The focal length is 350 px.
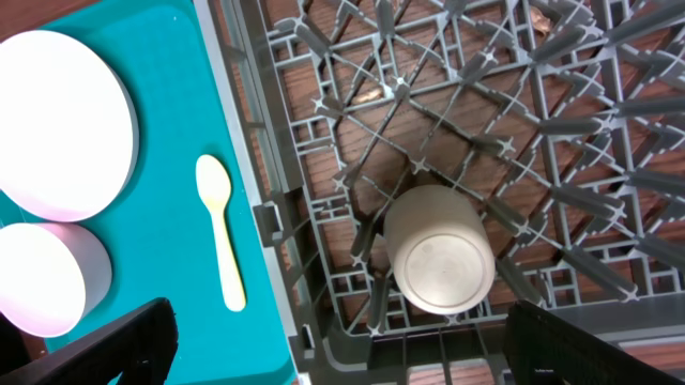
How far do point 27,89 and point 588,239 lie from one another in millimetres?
554

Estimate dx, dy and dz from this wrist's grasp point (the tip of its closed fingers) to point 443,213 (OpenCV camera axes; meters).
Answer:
(0.062, -0.021, 0.112)

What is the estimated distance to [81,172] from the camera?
364 millimetres

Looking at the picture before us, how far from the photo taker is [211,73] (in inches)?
12.83

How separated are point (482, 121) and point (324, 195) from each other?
0.149 meters

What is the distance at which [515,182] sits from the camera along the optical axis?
292 mm

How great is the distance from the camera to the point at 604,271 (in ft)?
0.756

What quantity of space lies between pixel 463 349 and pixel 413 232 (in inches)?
5.36

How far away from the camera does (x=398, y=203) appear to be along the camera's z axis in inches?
10.44

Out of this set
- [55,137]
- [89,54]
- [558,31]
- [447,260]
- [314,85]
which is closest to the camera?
[447,260]

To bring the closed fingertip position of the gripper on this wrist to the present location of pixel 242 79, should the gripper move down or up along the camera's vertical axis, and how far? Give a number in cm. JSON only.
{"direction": "up", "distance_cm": 11.4}

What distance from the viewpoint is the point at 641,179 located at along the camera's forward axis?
0.812ft

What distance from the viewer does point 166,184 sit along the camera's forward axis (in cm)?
35.2

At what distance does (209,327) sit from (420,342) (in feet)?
0.730

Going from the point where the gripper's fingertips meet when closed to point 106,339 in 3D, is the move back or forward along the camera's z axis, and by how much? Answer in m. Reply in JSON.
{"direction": "back", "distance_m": 0.026}

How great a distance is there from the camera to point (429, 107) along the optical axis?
29.1 cm

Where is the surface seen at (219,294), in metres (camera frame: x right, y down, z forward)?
(-0.124, 0.108, 0.361)

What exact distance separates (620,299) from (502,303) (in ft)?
0.339

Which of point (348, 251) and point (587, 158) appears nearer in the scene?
point (587, 158)

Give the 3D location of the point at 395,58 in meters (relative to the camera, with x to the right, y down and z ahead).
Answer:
(0.046, -0.109, 0.284)

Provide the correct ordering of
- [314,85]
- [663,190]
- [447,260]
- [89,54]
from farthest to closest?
[89,54], [314,85], [663,190], [447,260]

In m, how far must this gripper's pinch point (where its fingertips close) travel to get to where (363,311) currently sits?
0.241

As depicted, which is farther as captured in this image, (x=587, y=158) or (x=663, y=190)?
(x=587, y=158)

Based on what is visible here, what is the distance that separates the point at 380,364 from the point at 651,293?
0.223 m

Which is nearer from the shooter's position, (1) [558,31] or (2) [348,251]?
(1) [558,31]

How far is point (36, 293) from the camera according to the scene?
38.0 cm

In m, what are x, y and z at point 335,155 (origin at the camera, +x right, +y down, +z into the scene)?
(-0.003, -0.031, 0.306)
